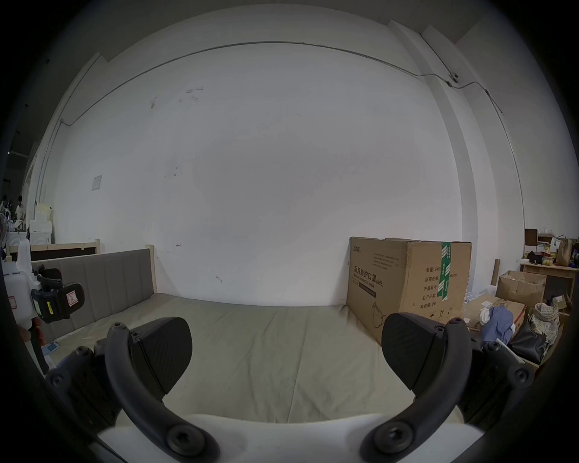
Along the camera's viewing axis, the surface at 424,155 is 119.4 centimetres out.
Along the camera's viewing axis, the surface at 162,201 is 108.8 centimetres out.
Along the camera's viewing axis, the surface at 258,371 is 47.5 centimetres out.
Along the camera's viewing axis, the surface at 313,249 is 114.7 centimetres out.
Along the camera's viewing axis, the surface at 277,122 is 113.9 centimetres out.
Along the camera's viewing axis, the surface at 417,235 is 117.9 centimetres out.
